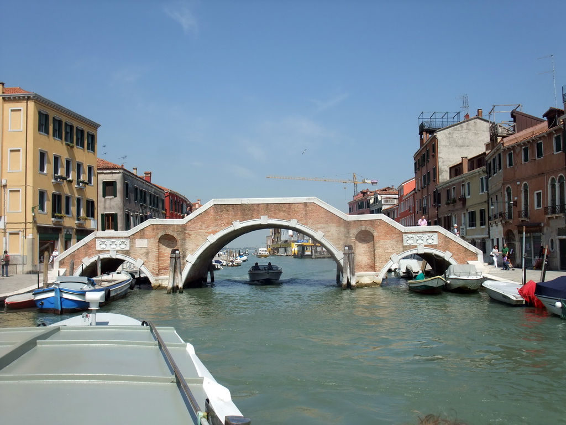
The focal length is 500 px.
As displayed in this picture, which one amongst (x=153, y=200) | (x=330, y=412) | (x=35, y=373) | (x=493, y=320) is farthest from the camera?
(x=153, y=200)

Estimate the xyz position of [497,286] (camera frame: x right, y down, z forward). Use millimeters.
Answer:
(7222, 2488, 16953)

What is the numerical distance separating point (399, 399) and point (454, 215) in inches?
1095

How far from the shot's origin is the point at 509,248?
2456cm

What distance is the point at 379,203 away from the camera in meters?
57.2

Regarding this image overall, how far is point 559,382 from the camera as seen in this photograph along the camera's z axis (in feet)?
25.8

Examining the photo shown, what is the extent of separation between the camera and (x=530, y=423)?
630 centimetres

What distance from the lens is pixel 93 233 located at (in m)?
22.1

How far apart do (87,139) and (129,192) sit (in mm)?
5366

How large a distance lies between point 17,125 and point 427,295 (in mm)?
20089

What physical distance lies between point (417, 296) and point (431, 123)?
68.3 ft

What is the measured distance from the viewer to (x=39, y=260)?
24.1 meters

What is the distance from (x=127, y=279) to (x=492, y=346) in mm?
15149

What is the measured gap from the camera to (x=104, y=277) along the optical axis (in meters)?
20.8

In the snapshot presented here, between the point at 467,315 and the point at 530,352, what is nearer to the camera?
the point at 530,352

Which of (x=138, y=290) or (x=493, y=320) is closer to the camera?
(x=493, y=320)

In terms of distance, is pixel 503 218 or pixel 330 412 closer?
pixel 330 412

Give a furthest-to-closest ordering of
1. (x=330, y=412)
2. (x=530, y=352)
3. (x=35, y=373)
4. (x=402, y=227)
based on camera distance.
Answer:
(x=402, y=227) > (x=530, y=352) > (x=330, y=412) > (x=35, y=373)

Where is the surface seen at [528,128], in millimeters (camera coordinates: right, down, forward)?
(11896, -4055, 24344)

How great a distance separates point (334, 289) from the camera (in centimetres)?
2358

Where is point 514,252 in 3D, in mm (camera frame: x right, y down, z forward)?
(11134, 1924, 24141)

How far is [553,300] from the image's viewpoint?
43.9 ft

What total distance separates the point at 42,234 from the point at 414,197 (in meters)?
29.3
